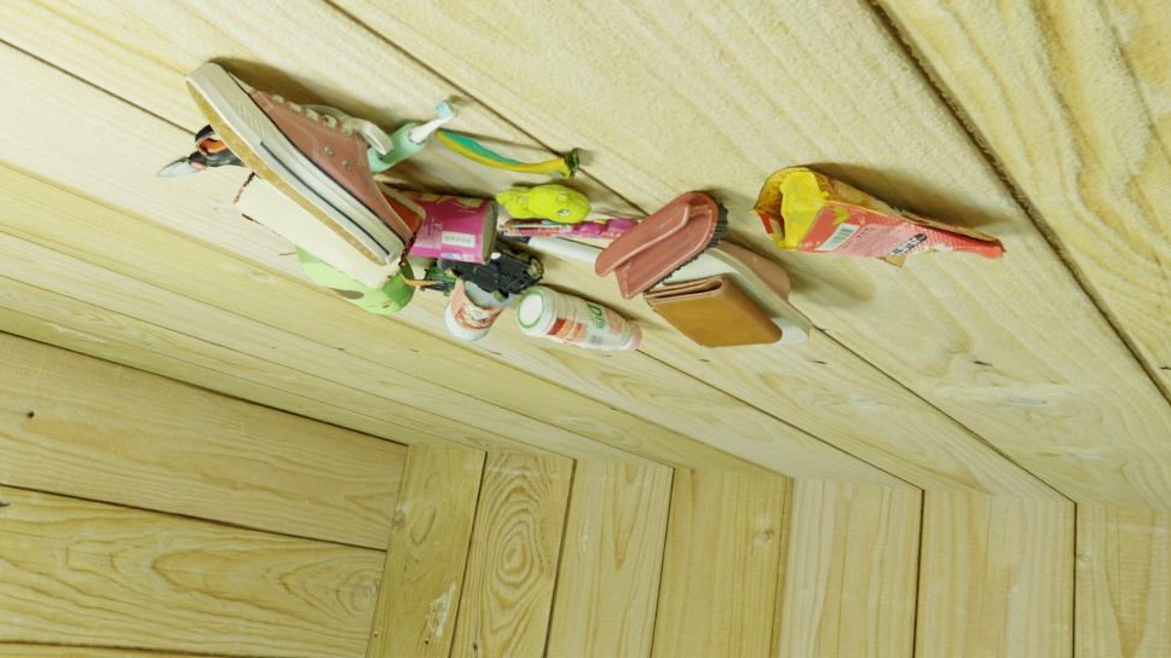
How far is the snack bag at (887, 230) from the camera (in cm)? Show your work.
Edges: (773, 173), (998, 256)
True size across the line of sight ≈ 21.5 cm
Size in the image = √((998 - 773)² + (256 - 173)²) = 240 px
Focal length ≈ 1110 px
Depth = focal length × true size / size in the image = 1110 × 21.5 / 240 = 99.4 cm
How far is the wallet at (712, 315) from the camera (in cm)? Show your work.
Edges: (643, 294), (781, 337)
True size across the line of sight ≈ 15.7 cm
Size in the image = √((781 - 643)² + (337 - 294)²) = 145 px
Depth = focal length × true size / size in the image = 1110 × 15.7 / 145 = 120.2 cm
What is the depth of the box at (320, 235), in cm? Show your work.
Edges: (241, 187), (387, 280)
True size across the line of sight ≈ 16.8 cm
Size in the image = √((387 - 241)² + (280 - 187)²) = 173 px
Depth = focal length × true size / size in the image = 1110 × 16.8 / 173 = 107.8 cm
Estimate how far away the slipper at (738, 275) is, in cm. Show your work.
Edges: (674, 271), (807, 339)
True size across the line of sight ≈ 16.5 cm
Size in the image = √((807 - 674)² + (339 - 271)²) = 149 px
Depth = focal length × true size / size in the image = 1110 × 16.5 / 149 = 122.9 cm
